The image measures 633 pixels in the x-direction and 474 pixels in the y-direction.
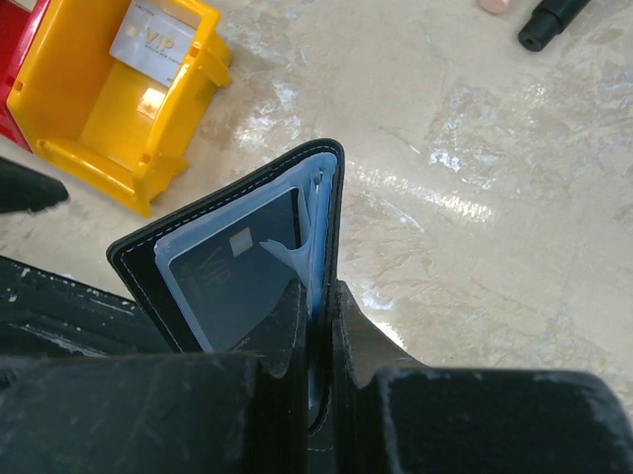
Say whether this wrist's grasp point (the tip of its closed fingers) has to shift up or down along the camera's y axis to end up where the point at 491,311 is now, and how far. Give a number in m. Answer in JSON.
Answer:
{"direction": "down", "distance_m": 0.047}

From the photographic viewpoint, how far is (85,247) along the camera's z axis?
390mm

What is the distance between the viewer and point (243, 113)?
0.366 metres

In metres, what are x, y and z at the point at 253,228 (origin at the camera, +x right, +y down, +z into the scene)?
(-0.025, -0.005, 0.138)

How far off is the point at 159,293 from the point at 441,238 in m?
0.286

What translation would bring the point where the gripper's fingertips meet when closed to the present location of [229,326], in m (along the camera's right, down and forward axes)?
(-0.036, 0.015, 0.005)

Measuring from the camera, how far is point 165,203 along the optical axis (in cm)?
38.0

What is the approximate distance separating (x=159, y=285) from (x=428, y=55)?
0.322 meters

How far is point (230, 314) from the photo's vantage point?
5.97 inches

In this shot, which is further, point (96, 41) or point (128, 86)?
point (128, 86)

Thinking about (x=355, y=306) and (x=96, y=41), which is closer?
(x=355, y=306)

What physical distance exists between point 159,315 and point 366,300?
260mm

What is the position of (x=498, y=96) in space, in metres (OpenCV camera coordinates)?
(0.158, -0.133, 0.349)

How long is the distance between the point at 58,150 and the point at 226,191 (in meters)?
0.291

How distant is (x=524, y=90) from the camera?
13.66 inches

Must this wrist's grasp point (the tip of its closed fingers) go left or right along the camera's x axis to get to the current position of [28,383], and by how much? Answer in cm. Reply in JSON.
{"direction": "left", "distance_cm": 2.4}

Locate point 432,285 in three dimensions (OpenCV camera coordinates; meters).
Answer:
(0.103, 0.041, 0.370)

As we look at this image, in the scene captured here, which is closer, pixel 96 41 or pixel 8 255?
pixel 96 41

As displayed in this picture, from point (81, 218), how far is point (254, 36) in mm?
247

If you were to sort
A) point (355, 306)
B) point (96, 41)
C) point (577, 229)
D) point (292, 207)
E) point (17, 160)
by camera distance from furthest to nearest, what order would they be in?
1. point (17, 160)
2. point (577, 229)
3. point (96, 41)
4. point (292, 207)
5. point (355, 306)

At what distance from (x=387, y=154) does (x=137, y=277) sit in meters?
0.278

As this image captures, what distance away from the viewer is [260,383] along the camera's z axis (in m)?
0.040

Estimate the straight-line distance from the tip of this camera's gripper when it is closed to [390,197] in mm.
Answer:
232

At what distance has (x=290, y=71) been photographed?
359 mm

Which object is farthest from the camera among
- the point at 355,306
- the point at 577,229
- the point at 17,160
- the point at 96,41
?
the point at 17,160

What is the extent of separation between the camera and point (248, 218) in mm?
136

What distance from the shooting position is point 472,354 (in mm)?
374
